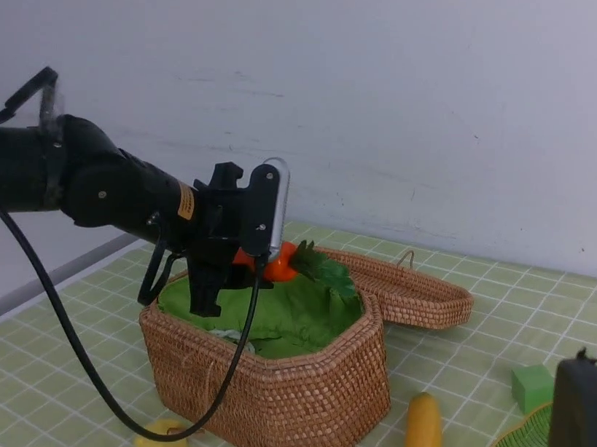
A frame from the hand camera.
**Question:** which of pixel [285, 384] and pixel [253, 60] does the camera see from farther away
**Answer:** pixel [253, 60]

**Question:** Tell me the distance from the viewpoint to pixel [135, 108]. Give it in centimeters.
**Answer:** 130.8 centimeters

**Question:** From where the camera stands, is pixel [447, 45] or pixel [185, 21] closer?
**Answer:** pixel [447, 45]

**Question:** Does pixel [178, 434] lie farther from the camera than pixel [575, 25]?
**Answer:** no

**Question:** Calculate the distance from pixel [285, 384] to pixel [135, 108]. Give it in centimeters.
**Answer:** 85.6 centimeters

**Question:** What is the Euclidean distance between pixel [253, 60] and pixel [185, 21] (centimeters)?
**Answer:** 14.2 centimeters

